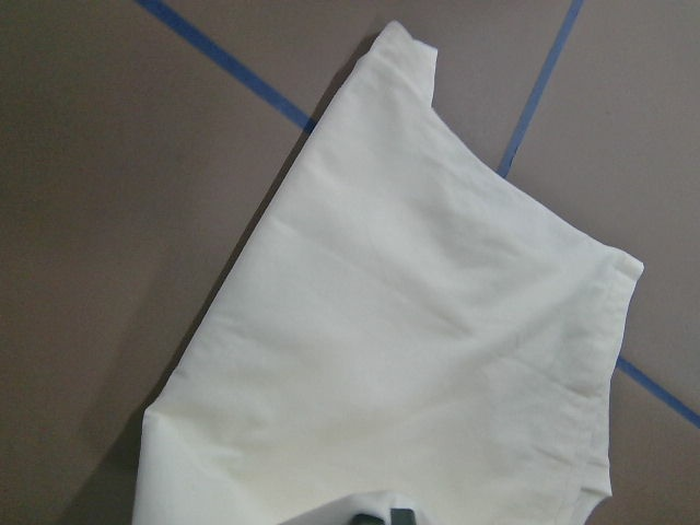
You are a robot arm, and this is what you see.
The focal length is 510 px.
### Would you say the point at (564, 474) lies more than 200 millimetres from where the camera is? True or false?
True.

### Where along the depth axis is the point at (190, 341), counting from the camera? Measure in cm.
Around 28.6 centimetres.

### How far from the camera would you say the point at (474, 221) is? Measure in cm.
Around 36.5 centimetres.

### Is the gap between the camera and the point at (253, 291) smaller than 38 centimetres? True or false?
True.

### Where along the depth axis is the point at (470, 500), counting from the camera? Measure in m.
Around 0.346 metres.

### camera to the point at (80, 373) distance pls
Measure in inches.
Around 10.4 inches.

